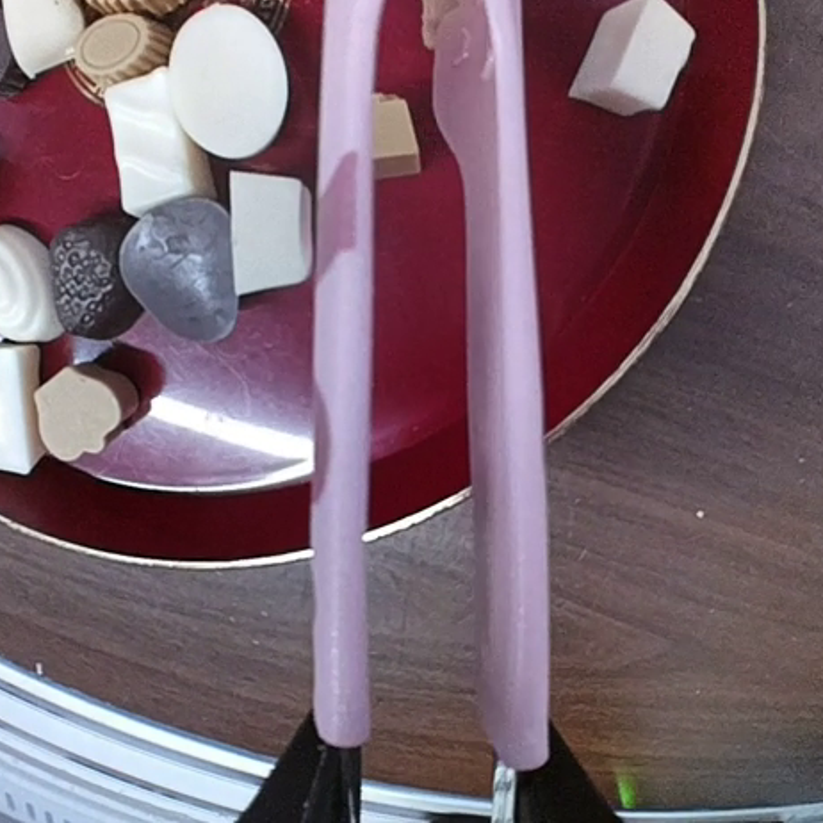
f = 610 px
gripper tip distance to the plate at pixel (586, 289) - 108 millimeters
